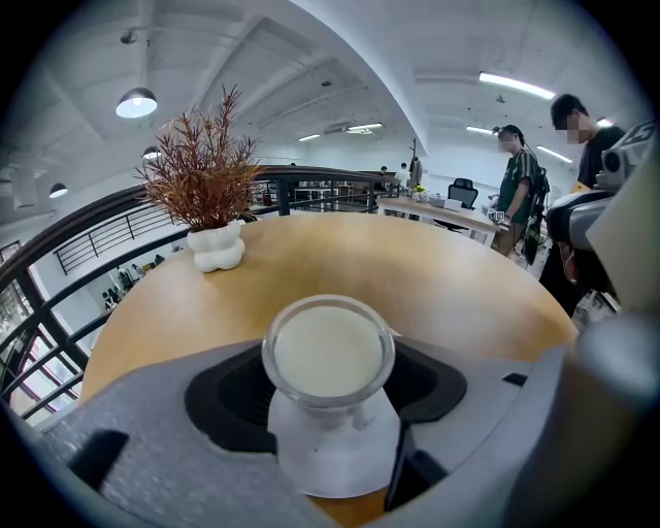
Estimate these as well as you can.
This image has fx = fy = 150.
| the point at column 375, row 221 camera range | 620 millimeters |
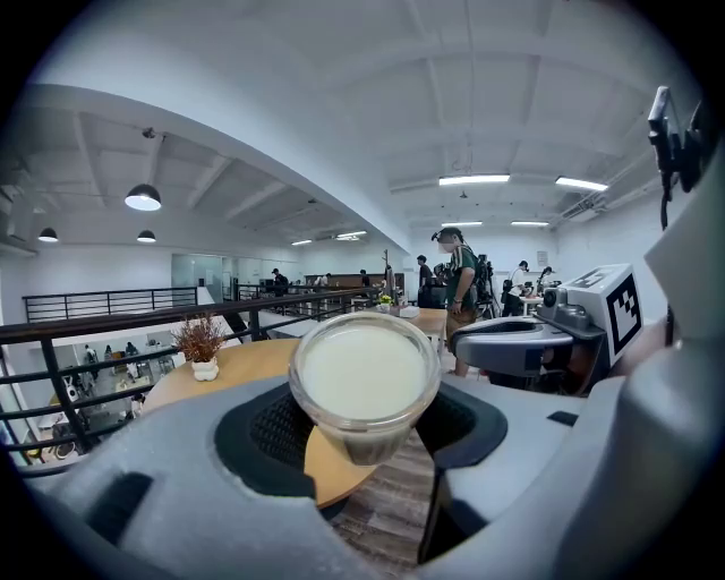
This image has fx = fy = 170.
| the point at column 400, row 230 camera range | 5202 millimeters |
